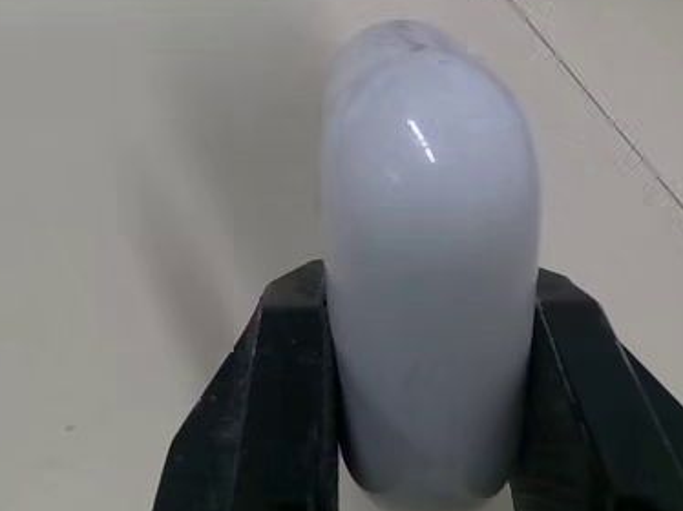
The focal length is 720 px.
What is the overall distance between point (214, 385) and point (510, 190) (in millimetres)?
33

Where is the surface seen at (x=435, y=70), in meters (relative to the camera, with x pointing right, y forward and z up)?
(0.009, 0.070, 0.018)

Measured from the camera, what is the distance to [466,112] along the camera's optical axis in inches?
2.60

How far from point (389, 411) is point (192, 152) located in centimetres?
18.9

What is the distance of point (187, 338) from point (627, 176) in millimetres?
166

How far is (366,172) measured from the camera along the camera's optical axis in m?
0.066

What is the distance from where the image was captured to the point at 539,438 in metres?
0.070

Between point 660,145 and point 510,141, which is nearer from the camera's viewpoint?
point 510,141

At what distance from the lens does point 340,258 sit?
69 millimetres

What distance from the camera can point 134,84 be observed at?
0.259 m

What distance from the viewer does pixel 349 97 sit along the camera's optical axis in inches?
2.81

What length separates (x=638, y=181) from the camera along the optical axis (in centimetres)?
25.6

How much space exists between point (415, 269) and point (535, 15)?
27.5 cm

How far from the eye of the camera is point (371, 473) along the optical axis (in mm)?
74

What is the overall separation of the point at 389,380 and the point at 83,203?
0.605 ft

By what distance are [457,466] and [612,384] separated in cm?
1.8

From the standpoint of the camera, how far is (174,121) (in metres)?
0.251

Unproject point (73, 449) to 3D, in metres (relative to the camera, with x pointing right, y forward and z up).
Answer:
(-0.068, 0.186, -0.050)

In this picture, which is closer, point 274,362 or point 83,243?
point 274,362

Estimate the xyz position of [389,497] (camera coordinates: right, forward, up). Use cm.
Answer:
(0.5, 7.5, -2.5)
